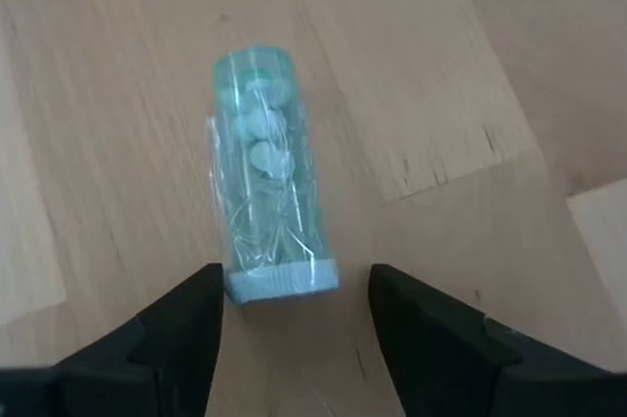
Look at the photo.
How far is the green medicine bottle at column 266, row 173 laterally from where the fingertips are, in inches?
left by 0.4 inches

